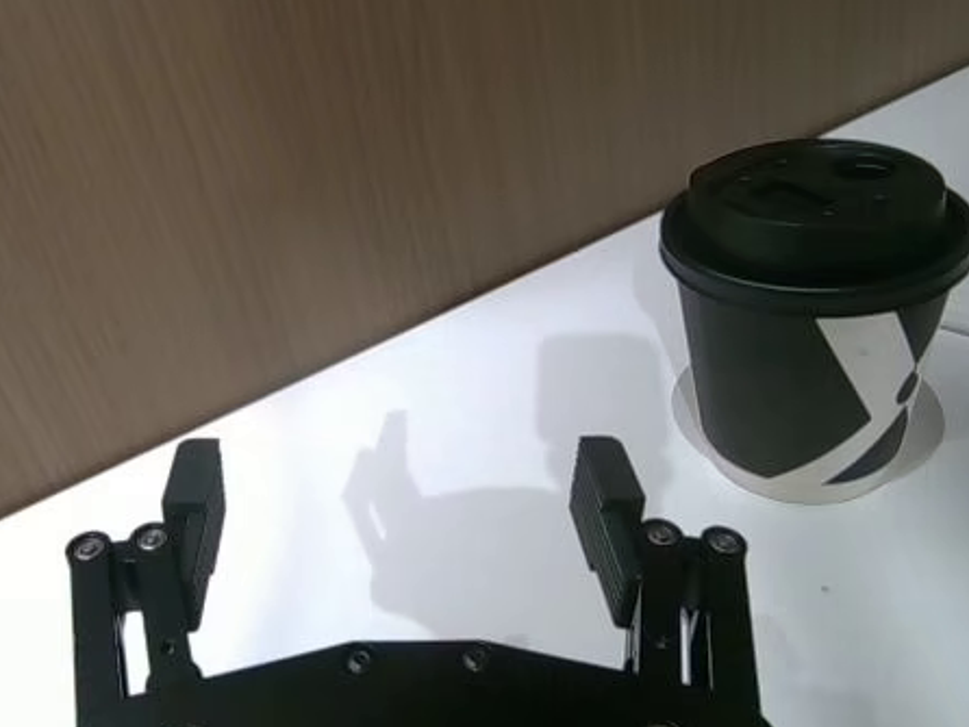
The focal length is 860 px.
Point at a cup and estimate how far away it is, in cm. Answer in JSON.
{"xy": [815, 254], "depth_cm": 23.0}
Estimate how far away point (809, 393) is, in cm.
25.4
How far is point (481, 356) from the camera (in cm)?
37.8
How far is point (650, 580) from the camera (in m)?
0.144
